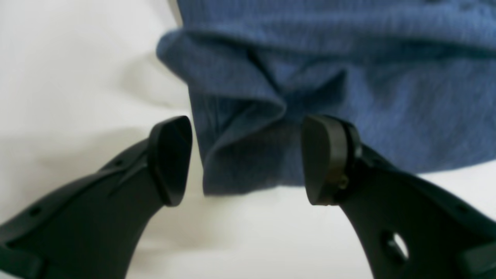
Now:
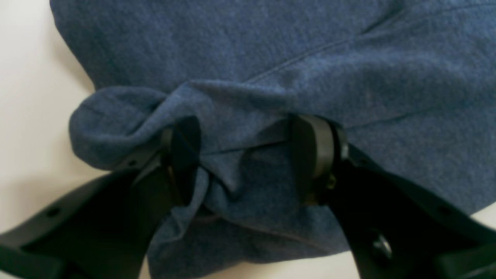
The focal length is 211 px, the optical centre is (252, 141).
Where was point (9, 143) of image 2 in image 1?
hidden
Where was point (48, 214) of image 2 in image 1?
on the gripper
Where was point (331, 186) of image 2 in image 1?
on the gripper
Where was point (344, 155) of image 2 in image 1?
on the gripper
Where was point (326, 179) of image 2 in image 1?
on the gripper
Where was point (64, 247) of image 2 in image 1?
on the gripper
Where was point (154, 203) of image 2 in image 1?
on the gripper
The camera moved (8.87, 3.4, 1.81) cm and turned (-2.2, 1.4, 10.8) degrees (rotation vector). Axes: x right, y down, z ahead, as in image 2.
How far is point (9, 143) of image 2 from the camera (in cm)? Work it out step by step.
Match in image 1: hidden, so can't triangulate
Estimated depth ≈ 15.0 cm
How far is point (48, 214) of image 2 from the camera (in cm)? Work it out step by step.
Match in image 1: it moves with the camera, so can't triangulate
Estimated depth ≈ 5.3 cm
